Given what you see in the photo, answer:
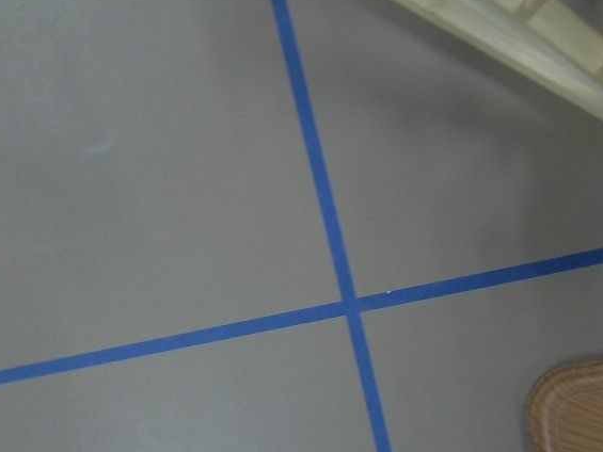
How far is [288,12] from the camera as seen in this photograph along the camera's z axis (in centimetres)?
32.1

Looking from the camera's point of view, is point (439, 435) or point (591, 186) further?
point (439, 435)

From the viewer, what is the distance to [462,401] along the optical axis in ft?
1.093

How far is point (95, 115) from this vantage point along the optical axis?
33.9 centimetres

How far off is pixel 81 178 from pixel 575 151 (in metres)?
0.328

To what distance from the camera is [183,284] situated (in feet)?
1.130

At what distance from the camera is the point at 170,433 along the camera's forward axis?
1.166 ft

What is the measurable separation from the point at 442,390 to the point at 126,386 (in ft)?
0.728

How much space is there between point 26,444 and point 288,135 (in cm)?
29.7

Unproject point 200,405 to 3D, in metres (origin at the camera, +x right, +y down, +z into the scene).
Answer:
(-0.072, 0.128, 0.352)

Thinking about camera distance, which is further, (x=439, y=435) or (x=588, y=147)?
(x=439, y=435)

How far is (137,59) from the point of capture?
0.333 meters

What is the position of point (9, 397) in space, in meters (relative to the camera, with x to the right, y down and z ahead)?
(-0.214, 0.125, 0.365)

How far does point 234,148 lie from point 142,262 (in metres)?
0.102

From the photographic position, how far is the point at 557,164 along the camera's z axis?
0.314 metres

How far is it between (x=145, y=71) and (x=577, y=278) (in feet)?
1.038

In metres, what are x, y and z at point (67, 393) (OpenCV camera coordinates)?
(-0.169, 0.122, 0.360)

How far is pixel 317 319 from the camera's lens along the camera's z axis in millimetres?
338

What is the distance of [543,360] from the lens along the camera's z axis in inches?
12.82

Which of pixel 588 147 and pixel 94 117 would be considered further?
pixel 94 117

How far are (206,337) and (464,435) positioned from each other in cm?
19.1
